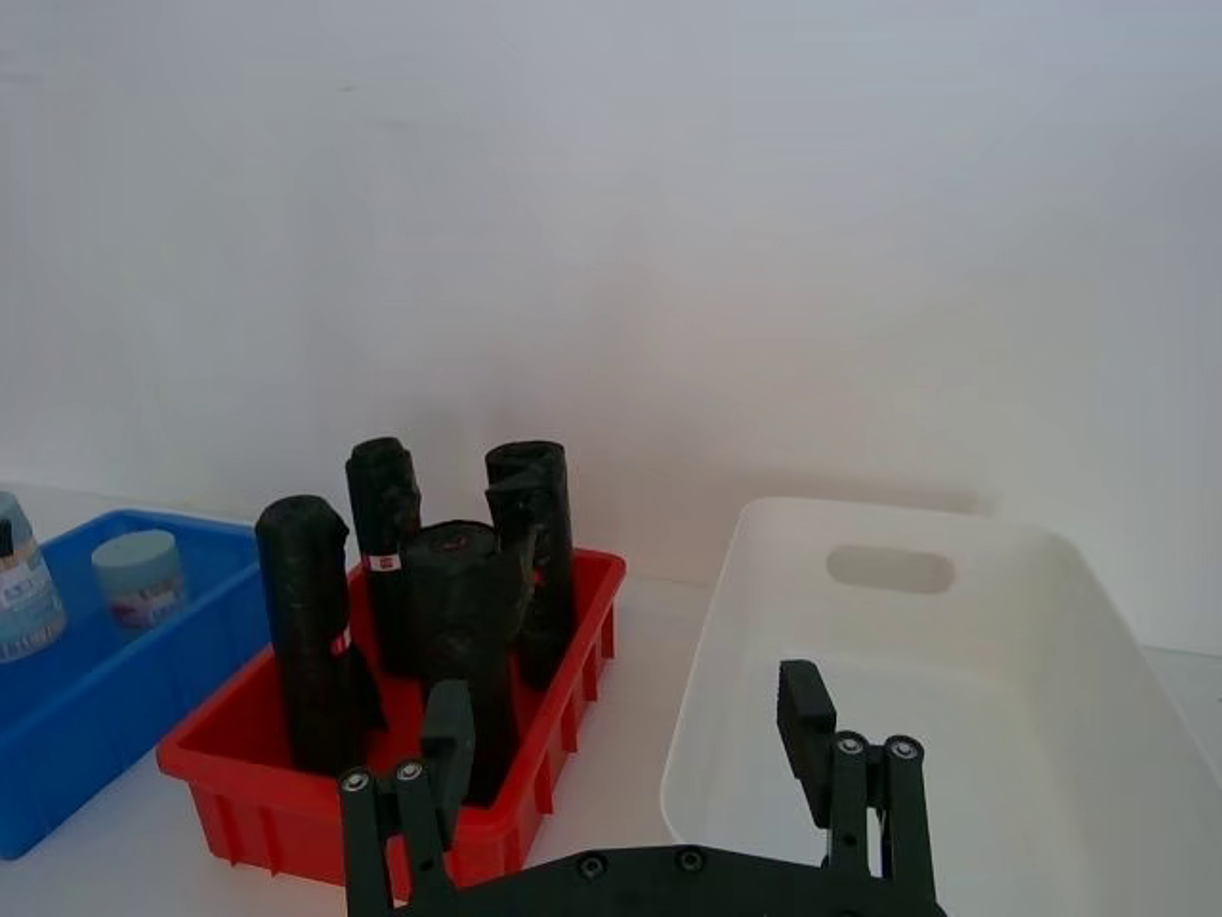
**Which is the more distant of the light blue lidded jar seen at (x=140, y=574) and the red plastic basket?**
The light blue lidded jar.

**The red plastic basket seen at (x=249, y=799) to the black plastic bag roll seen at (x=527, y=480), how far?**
20.3 cm.

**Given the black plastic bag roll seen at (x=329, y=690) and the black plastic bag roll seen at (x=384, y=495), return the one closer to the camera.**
The black plastic bag roll seen at (x=329, y=690).

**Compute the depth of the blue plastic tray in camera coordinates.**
39.1 cm.

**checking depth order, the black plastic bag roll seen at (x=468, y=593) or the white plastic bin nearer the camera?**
The black plastic bag roll.

